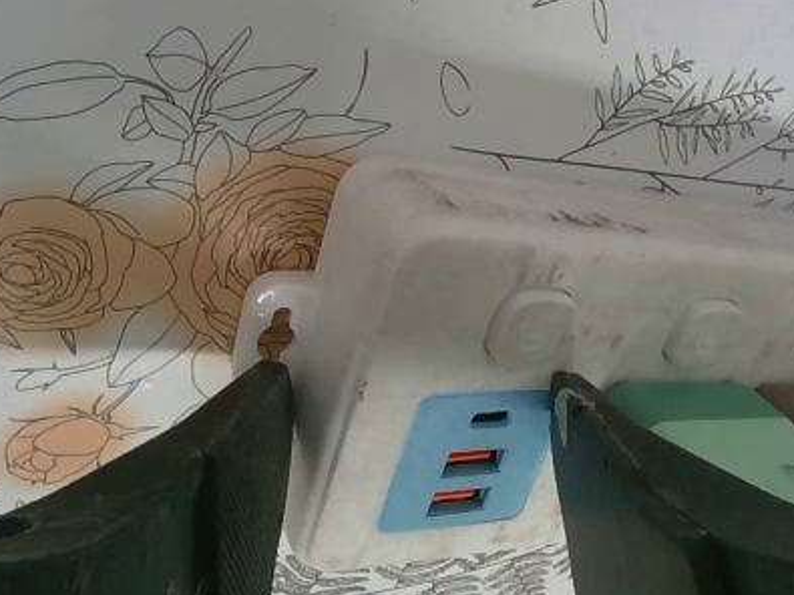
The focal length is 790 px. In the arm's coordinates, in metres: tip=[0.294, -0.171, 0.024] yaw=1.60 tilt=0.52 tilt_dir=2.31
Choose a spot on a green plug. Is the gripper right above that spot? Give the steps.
Green plug: pixel (722, 445)
Where the gripper would land: (419, 384)
Gap right in the image ≈ 0.046 m
Gap up in the image ≈ -0.005 m
Image right, in the arm's axes = (cos(yaw), sin(yaw)) = (cos(1.60), sin(1.60)) = (-0.029, 1.000)
Image up, in the arm's axes = (-sin(yaw), cos(yaw)) = (-1.000, -0.029)
Move = gap right × image right + gap up × image up = 0.046 × (-0.029, 1.000) + (-0.005) × (-1.000, -0.029) = (0.004, 0.046) m
New position = tip + move = (0.294, -0.171) + (0.004, 0.046) = (0.298, -0.125) m
Distance to move = √(0.004² + 0.046²) = 0.046 m
Lined up (within 0.02 m)? 0.046 ≥ 0.02, so no
